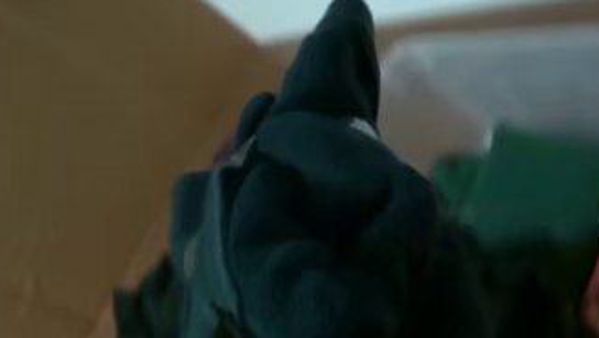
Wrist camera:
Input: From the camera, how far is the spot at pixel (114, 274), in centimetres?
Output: Maybe 107.5 centimetres.
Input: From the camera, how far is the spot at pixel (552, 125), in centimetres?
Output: Maybe 46.7 centimetres.
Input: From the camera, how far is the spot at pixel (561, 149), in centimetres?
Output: Maybe 43.7 centimetres.
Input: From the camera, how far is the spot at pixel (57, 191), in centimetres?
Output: Maybe 101.6 centimetres.
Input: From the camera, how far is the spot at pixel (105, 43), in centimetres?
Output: Maybe 102.2 centimetres.
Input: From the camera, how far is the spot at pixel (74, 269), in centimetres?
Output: Maybe 104.1 centimetres.
